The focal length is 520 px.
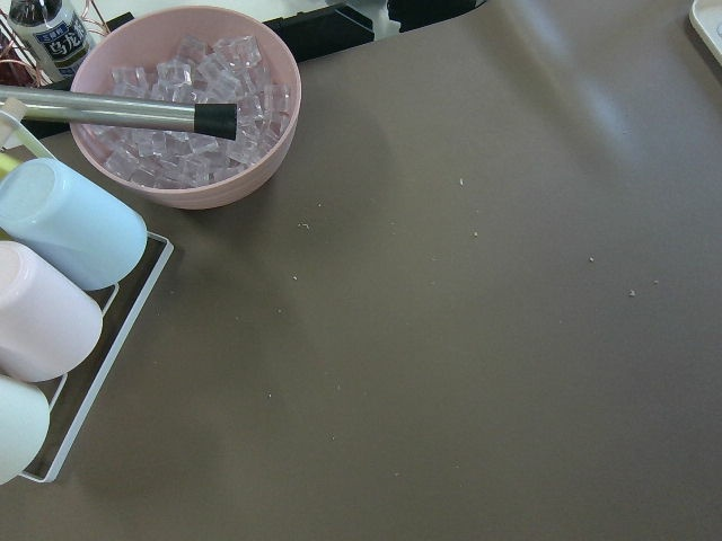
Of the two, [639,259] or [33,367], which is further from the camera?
[639,259]

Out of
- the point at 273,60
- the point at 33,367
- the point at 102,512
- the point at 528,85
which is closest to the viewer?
the point at 33,367

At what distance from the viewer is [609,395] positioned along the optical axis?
1.515ft

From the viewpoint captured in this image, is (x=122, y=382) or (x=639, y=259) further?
(x=639, y=259)

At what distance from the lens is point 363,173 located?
536mm

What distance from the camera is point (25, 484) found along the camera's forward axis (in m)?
0.43

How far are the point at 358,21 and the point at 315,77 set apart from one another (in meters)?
0.08

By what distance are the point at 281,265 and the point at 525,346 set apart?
0.24 m

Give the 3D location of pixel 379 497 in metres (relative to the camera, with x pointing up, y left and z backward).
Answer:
(-0.183, -0.015, -0.429)

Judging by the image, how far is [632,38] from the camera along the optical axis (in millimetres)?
604

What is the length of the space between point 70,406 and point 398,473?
28.6 centimetres

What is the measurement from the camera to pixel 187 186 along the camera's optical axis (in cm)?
47.3

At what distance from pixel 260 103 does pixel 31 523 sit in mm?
405

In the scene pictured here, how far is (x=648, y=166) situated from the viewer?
0.55m

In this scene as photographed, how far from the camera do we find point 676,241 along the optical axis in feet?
1.69

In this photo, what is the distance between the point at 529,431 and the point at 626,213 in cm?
24.2

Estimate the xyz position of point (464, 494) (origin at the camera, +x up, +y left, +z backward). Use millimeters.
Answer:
(-182, -84, -432)

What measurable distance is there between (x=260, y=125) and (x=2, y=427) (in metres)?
0.31

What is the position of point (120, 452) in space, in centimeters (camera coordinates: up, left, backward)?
(-15.0, 20.2, -43.8)

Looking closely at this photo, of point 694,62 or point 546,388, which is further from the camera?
point 694,62

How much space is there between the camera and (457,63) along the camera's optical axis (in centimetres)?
58.7

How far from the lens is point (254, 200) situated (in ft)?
1.72

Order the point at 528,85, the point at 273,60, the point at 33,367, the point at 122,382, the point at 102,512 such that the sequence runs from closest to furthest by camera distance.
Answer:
the point at 33,367 → the point at 102,512 → the point at 122,382 → the point at 273,60 → the point at 528,85
